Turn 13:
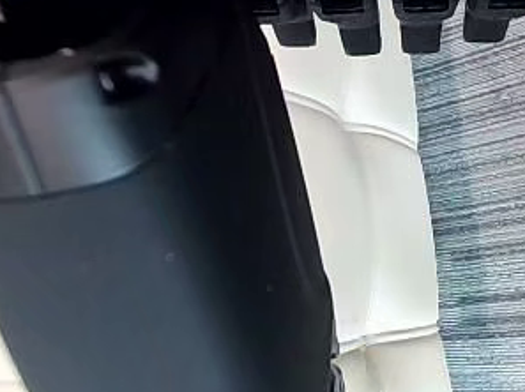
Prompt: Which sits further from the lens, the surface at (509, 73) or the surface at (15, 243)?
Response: the surface at (509, 73)

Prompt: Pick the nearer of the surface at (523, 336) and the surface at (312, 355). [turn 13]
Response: the surface at (312, 355)

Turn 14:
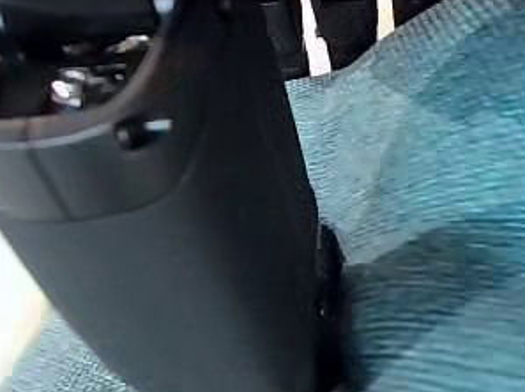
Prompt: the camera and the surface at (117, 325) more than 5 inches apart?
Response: no

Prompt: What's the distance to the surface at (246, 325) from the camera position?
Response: 2.6 inches

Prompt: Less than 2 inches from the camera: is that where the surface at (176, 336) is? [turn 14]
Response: no

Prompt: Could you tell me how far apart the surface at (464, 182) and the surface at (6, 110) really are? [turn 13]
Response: 26.2 inches

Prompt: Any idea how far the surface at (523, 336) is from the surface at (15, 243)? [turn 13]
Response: 26.0 inches

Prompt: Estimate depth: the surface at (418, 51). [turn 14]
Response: 3.6 inches

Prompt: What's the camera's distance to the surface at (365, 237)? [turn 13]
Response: 17.9 inches

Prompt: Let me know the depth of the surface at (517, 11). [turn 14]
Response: 2.9 inches

